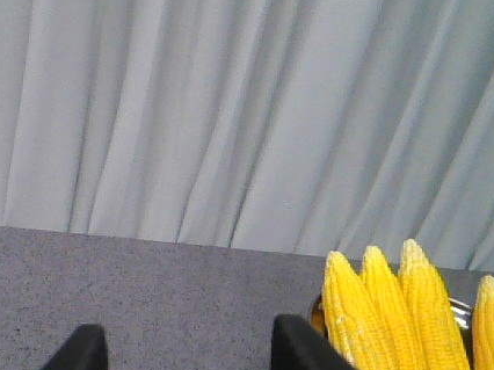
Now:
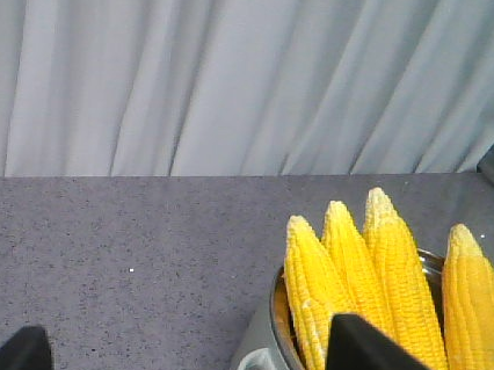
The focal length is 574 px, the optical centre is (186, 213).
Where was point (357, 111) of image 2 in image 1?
[407, 203]
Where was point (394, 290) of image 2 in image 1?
[425, 325]
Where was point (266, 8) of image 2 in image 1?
[319, 103]
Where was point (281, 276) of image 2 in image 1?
[319, 304]
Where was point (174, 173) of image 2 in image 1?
[234, 245]
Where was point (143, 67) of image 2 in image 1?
[212, 146]
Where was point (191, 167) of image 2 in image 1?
[250, 241]
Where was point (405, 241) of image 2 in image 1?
[435, 284]
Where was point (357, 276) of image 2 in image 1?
[389, 307]
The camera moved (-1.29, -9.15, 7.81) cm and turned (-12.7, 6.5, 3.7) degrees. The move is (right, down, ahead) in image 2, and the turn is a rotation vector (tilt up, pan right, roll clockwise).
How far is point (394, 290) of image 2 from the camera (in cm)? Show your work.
Same point in image 1: (425, 325)
Lens distortion: small
Without the rotation = (425, 325) rotated by (12.7, -6.5, -3.7) degrees = (351, 182)
Shift in y = 182 - 290 = -108 px
Pixels from centre = 182 - 213 = -31 px
Depth = (focal length * move down - pixels from centre * move ahead) / shift = (574 * (-9.15) - (-31) * 7.81) / (-108) = (-5252.1 - (-242.11)) / (-108) = -5009.99 / (-108) = 46.4 cm
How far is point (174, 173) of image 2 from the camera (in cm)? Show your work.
Same point in image 1: (234, 245)
Lens distortion: small
Without the rotation = (234, 245) rotated by (12.7, -6.5, -3.7) degrees = (167, 116)
Shift in y = 116 - 173 = -57 px
Pixels from centre = 116 - 213 = -97 px
Depth = (focal length * move down - pixels from centre * move ahead) / shift = (574 * (-9.15) - (-97) * 7.81) / (-57) = (-5252.1 - (-757.57)) / (-57) = -4494.53 / (-57) = 78.9 cm
